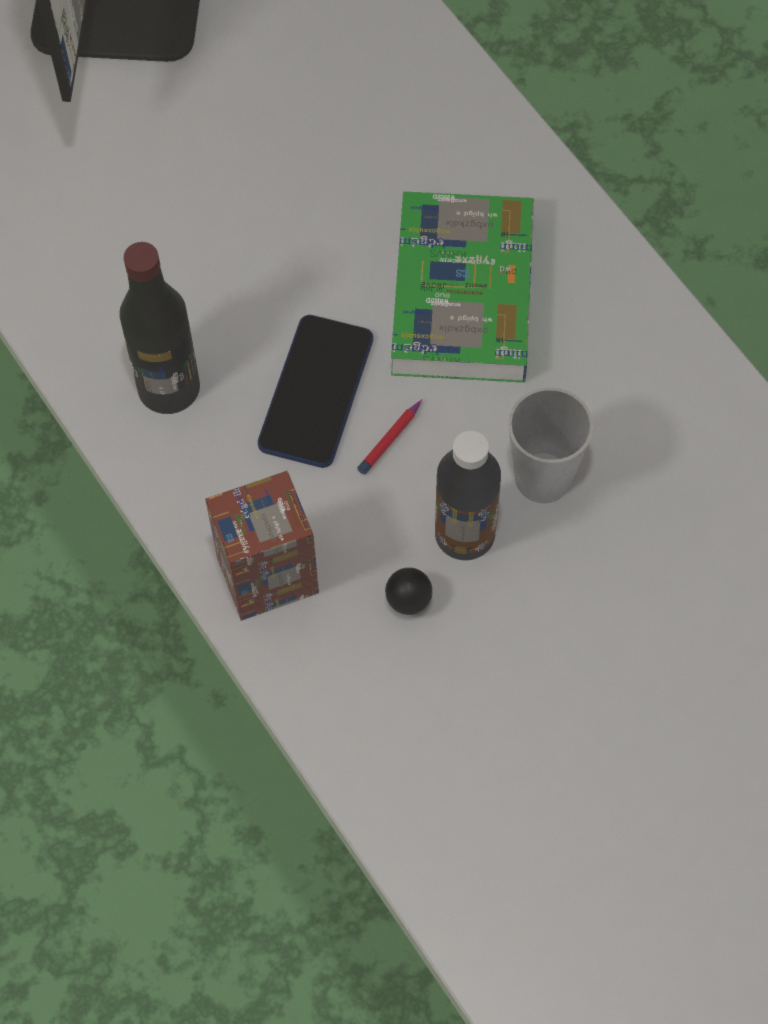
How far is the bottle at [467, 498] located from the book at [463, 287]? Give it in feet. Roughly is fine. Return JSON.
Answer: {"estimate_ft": 1}
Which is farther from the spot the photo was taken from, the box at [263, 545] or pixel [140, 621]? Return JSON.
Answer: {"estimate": "pixel [140, 621]"}
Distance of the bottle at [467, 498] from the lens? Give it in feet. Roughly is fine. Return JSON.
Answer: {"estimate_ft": 6}
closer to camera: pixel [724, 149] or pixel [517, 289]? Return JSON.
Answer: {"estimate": "pixel [517, 289]"}
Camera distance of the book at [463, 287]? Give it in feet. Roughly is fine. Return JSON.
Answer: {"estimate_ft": 6}
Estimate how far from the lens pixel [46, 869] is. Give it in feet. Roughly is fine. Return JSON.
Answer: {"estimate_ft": 8}
